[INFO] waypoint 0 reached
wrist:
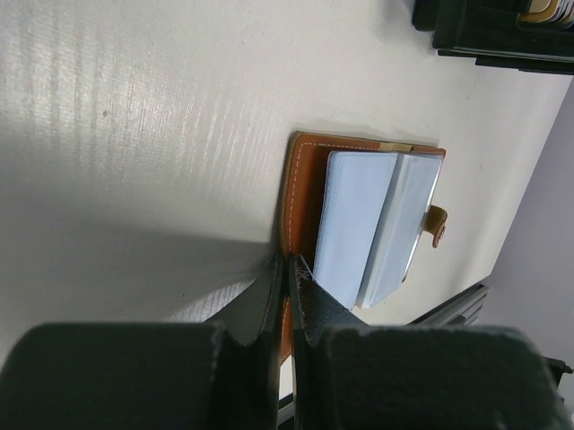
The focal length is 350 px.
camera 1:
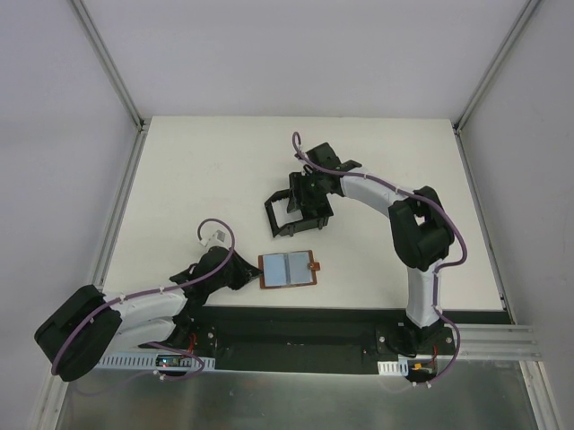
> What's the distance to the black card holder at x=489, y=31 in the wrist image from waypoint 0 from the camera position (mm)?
~148 mm
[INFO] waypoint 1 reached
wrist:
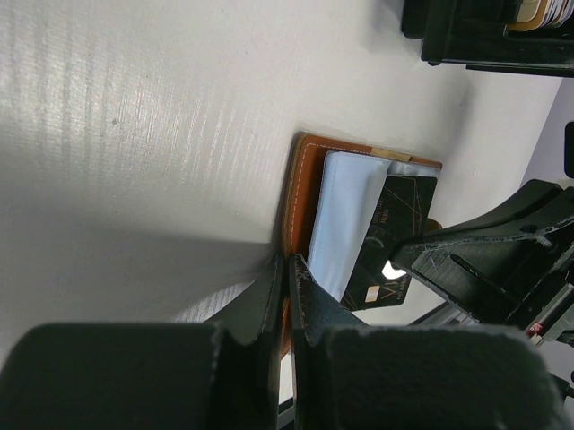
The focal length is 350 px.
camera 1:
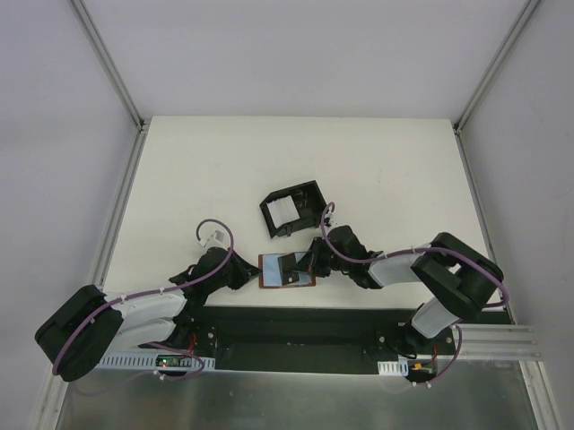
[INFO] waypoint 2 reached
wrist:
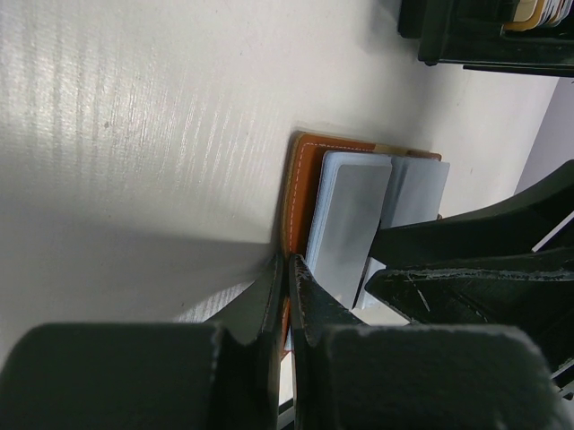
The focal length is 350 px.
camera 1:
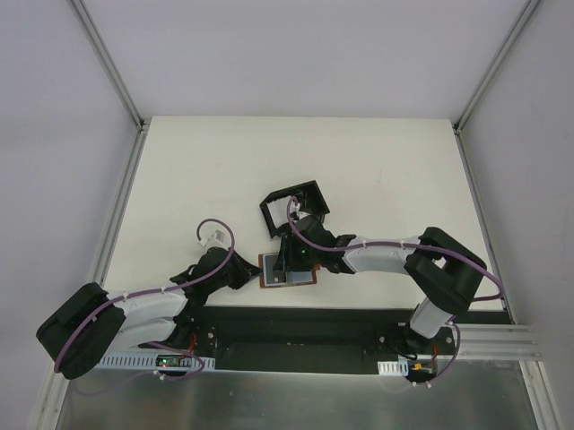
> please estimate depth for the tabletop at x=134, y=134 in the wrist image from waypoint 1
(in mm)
~88 mm
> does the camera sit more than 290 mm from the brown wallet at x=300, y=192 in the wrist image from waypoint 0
No
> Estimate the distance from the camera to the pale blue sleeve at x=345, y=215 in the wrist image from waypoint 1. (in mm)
~163 mm
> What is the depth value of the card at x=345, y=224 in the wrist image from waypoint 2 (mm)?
~161 mm
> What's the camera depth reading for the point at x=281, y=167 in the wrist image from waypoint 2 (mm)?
~132 mm
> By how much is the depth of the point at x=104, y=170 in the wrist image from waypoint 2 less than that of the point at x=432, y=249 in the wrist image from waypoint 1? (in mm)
112 mm
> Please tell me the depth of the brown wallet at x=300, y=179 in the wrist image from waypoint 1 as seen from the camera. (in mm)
~137 mm
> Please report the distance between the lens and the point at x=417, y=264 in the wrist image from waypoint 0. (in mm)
~293 mm
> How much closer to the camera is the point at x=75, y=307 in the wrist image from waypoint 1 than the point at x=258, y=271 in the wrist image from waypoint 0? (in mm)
50 mm
